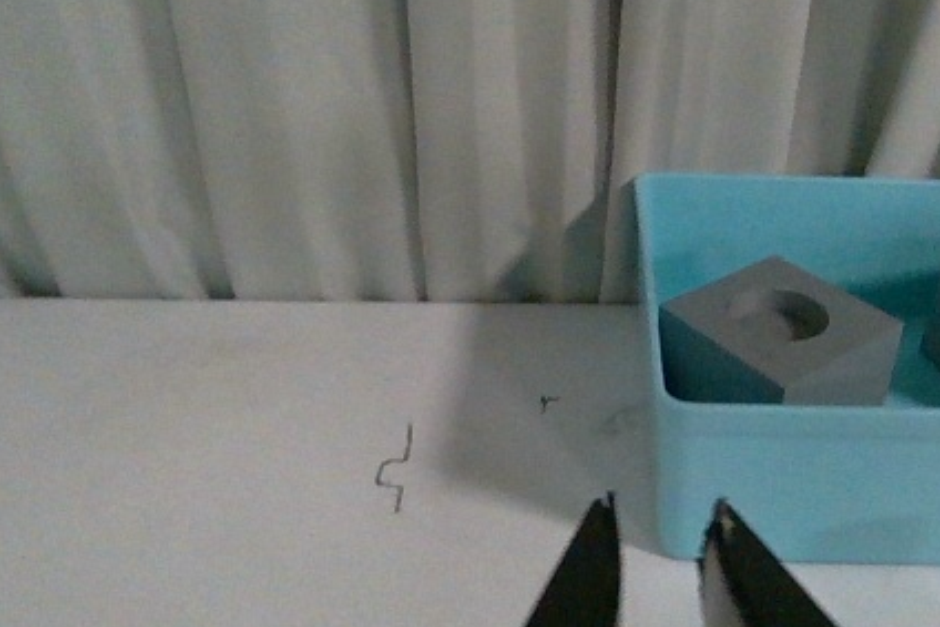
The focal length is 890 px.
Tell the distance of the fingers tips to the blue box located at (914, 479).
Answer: 330 millimeters
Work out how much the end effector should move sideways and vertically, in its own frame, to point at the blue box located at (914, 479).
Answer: 148 millimeters to the right; 188 millimeters down
